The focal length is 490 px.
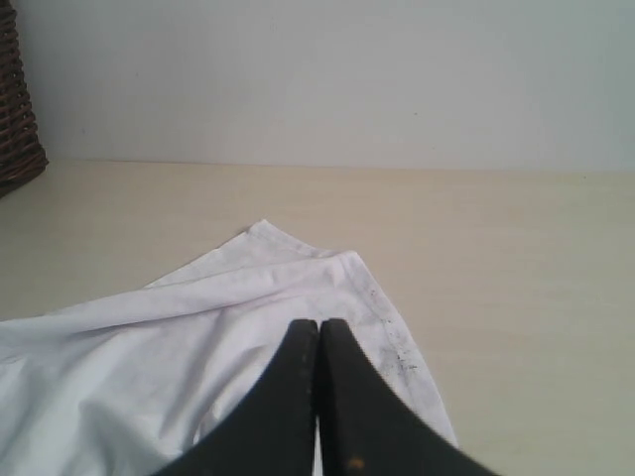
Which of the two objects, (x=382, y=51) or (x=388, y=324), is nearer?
(x=388, y=324)

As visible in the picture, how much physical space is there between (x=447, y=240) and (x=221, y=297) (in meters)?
0.245

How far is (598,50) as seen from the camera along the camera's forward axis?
0.568 meters

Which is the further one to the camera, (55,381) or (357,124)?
(357,124)

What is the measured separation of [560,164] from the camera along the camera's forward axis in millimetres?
662

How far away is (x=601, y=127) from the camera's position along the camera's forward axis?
628mm

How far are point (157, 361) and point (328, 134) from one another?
37.6cm

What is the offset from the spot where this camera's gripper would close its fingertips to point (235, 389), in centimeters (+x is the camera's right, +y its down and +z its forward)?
(-5.6, 8.3, 21.3)

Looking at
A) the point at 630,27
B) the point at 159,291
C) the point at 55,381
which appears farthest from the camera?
the point at 630,27

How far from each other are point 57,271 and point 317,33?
0.370m

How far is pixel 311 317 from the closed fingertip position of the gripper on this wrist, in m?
0.287

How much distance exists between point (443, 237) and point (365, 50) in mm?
236

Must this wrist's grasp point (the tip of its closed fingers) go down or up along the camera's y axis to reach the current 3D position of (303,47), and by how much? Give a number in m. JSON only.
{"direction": "up", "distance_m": 0.232}

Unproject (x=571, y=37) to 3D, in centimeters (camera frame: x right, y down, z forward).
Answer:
(29.1, -20.5, 56.1)

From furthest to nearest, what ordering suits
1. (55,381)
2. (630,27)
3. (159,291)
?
(630,27), (159,291), (55,381)

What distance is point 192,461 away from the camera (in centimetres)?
6.3

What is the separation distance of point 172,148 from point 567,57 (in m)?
0.497

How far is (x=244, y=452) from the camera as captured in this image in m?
0.065

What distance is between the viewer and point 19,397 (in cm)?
32.4

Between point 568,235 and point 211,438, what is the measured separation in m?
0.549

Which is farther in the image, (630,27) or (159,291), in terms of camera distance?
(630,27)

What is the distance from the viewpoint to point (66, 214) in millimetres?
537

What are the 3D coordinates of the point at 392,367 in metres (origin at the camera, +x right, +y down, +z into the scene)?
(0.056, 0.111, 0.362)

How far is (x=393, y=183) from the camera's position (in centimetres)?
63.2

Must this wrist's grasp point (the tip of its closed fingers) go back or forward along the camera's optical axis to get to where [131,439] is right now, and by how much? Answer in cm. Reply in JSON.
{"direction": "forward", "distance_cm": 18.2}

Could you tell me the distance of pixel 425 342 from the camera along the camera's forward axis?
1.268 ft

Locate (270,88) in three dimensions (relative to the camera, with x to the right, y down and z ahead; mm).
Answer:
(-56, -158, 601)
